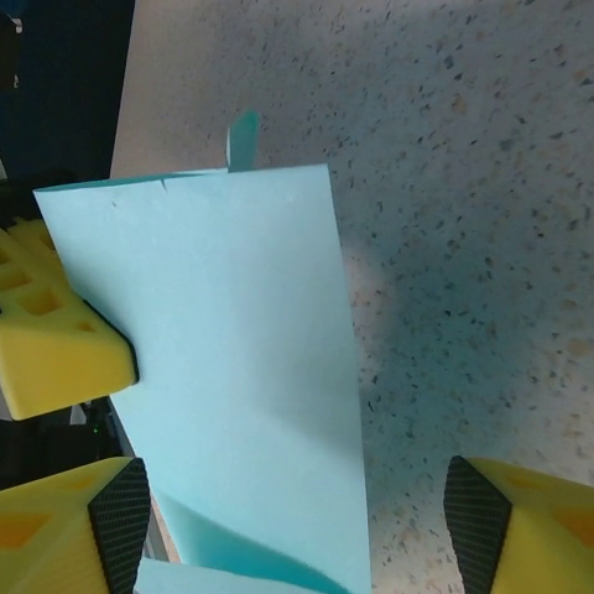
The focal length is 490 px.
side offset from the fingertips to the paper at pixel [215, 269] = 17 mm left
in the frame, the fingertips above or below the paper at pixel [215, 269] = below
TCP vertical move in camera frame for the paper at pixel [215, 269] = up
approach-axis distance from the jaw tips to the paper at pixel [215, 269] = 24 mm
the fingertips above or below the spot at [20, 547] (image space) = above
